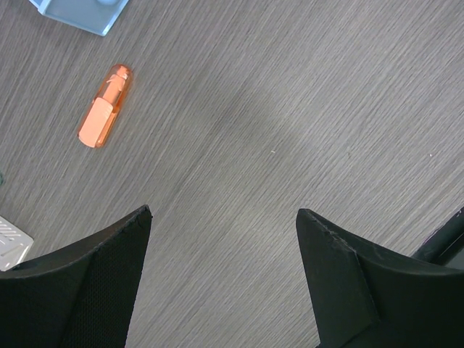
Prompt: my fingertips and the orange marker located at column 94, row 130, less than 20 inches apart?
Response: yes

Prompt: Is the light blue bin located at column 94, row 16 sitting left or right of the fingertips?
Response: left

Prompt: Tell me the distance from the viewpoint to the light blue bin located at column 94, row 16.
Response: 9.1 inches

